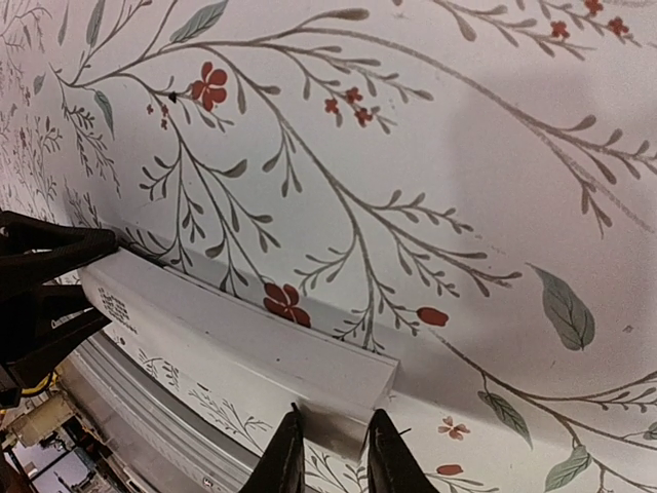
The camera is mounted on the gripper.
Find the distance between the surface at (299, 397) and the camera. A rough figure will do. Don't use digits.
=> four inches
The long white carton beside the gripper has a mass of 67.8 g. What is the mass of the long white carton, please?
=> The long white carton has a mass of 67.8 g.
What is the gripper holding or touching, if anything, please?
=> The gripper's fingers are touching the end of a long white box.
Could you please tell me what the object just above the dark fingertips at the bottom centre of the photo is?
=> A long white box
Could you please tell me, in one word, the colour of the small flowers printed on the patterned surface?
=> Red
